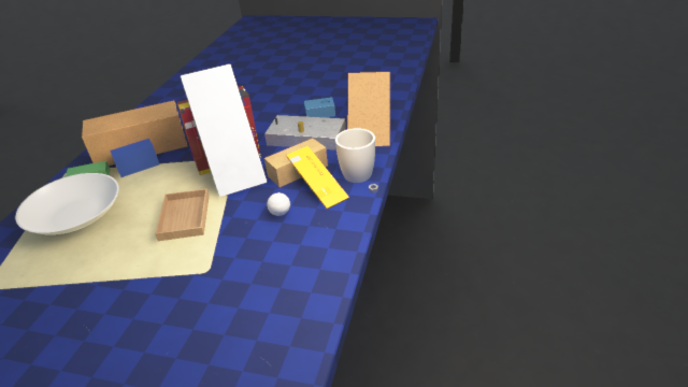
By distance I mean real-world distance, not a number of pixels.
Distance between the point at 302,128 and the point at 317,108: 0.114 metres
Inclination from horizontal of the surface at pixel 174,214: 0°
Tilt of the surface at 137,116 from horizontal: 0°
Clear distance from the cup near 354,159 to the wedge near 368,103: 0.075 metres
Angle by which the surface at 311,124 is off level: 0°
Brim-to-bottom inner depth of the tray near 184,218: 0.014 metres
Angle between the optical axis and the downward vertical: 53°
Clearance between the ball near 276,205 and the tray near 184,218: 0.112 metres
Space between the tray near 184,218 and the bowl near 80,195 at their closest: 0.081 metres
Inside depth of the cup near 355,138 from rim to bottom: 0.078 metres
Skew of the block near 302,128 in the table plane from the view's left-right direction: 13°
